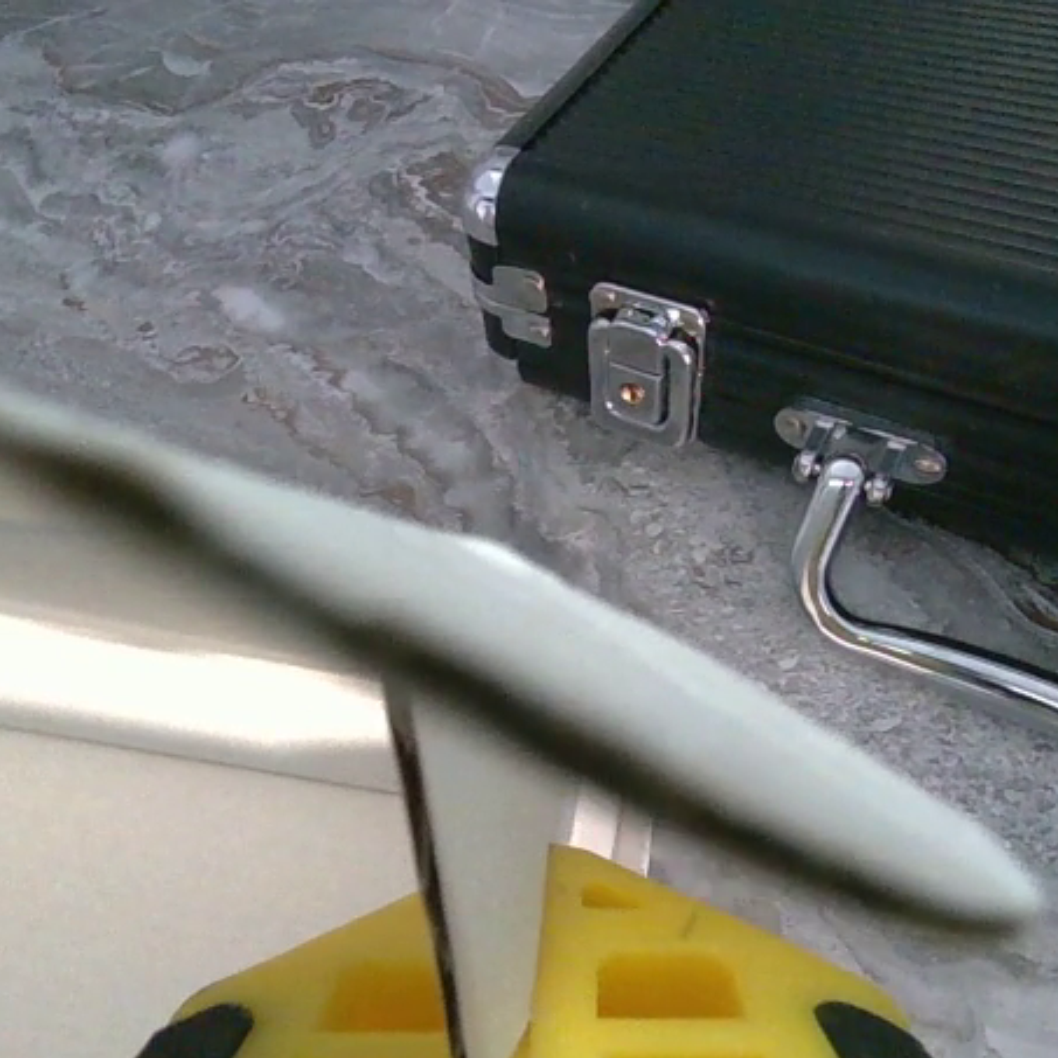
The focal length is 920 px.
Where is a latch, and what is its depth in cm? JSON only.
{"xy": [645, 339], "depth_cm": 19.3}
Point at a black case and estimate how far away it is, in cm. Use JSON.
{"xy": [968, 223], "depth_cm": 17.3}
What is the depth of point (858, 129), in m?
0.20
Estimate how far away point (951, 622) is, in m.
0.20
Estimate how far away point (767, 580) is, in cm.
20.8
